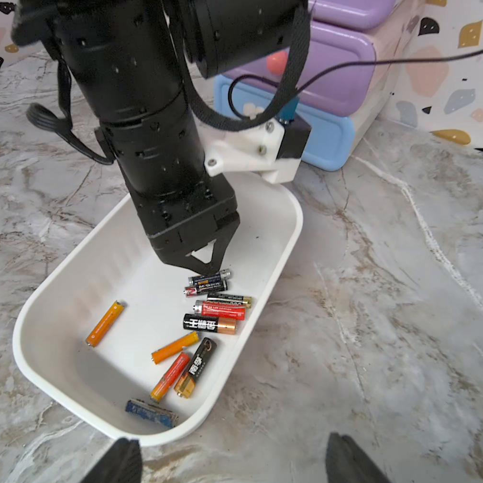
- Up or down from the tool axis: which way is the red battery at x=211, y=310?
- Down
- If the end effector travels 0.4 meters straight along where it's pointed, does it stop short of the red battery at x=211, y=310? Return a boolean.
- False
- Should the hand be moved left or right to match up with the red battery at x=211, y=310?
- Left
